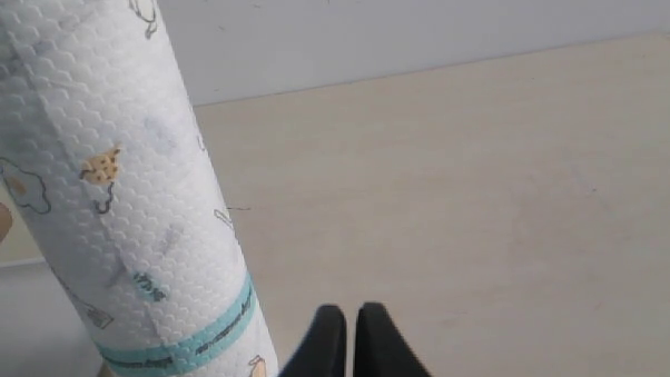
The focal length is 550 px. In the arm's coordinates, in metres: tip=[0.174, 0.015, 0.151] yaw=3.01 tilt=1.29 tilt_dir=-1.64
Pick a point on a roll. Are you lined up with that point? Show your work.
Roll: pixel (124, 221)
Where the gripper would land if it went straight down: below the picture
Offset right in the picture ≈ -0.098 m
Offset up in the picture ≈ 0.094 m
Picture right, in the arm's axes = (cos(yaw), sin(yaw)) = (cos(3.01), sin(3.01)) = (-0.991, 0.131)
Picture up, in the arm's axes = (-sin(yaw), cos(yaw)) = (-0.131, -0.991)
Move = offset right × picture right + offset up × picture up = -0.098 × (-0.991, 0.131) + 0.094 × (-0.131, -0.991) = (0.085, -0.106) m
New position = tip + move = (0.174, 0.015) + (0.085, -0.106) = (0.259, -0.091) m
Length of the move = √(0.085² + (-0.106)²) = 0.136 m
Lined up (within 0.02 m)? 0.136 ≥ 0.02, so no
